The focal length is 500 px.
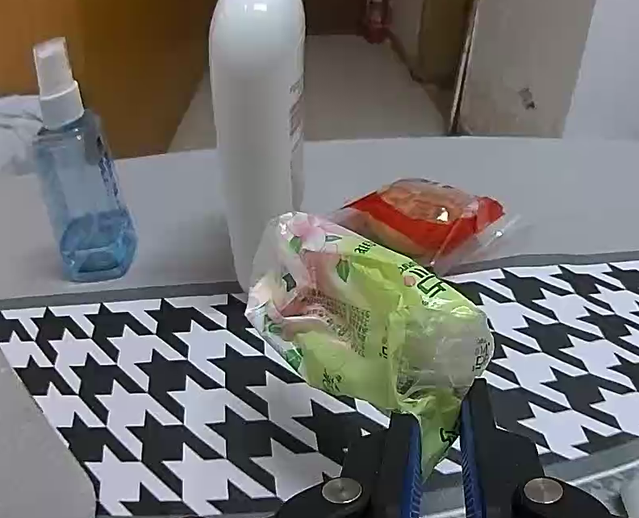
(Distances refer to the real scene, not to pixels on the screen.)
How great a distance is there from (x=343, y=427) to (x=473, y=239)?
126mm

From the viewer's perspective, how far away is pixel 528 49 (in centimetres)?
135.8

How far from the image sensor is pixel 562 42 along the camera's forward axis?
1.149 m

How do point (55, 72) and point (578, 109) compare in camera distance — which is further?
point (578, 109)

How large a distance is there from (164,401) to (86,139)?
133 mm

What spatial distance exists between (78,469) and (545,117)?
1447 mm

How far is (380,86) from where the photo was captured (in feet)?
8.614

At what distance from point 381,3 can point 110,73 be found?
98.72 inches

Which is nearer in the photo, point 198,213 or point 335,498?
point 335,498

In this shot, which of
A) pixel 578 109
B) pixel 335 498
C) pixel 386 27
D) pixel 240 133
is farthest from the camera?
pixel 386 27

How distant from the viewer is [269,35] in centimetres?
17.7

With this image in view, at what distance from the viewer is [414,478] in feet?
0.279

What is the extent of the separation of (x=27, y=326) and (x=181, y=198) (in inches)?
5.33

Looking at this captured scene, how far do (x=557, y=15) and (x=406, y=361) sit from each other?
141.7cm

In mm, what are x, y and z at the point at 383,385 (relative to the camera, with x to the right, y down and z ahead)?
(14, 29, 112)

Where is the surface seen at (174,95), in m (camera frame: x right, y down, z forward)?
(-0.685, -0.725, 2.112)

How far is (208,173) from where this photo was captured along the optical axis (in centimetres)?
35.1

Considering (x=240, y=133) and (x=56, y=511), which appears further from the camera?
(x=240, y=133)

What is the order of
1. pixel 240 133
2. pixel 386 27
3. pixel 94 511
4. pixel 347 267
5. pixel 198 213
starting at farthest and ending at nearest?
pixel 386 27 > pixel 198 213 > pixel 240 133 > pixel 94 511 > pixel 347 267

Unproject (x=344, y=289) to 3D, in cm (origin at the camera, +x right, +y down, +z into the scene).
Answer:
(0.6, 0.8, 12.5)

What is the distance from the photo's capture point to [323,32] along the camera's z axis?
11.492ft

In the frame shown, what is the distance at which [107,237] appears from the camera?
264 millimetres

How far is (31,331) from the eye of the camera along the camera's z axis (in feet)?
0.783
